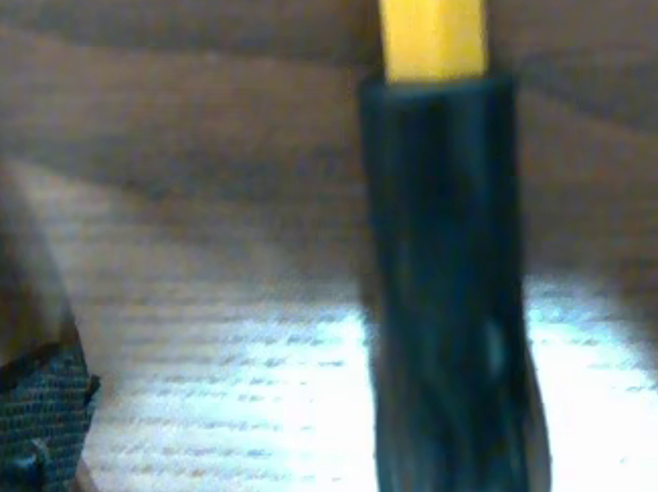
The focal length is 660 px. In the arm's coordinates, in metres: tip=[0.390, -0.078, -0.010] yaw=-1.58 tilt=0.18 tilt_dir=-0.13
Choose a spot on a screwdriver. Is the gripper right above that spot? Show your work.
Screwdriver: at (464, 462)
Where the gripper would land: (379, 385)
Offset right in the image ≈ 0.010 m
Offset up in the image ≈ 0.002 m
Image right, in the arm's axes = (cos(yaw), sin(yaw)) = (cos(-1.58), sin(-1.58)) = (-0.009, -1.000)
Image up, in the arm's axes = (-sin(yaw), cos(yaw)) = (1.000, -0.009)
Move = offset right · image right + offset up · image up = 0.010 · (-0.009, -1.000) + 0.002 · (1.000, -0.009) = (0.002, -0.010) m
New position = tip + move = (0.390, -0.078) + (0.002, -0.010) = (0.392, -0.088) m
Length of the move = √(0.002² + (-0.010)²) = 0.010 m
Lined up (within 0.02 m)? 0.010 < 0.02, so yes
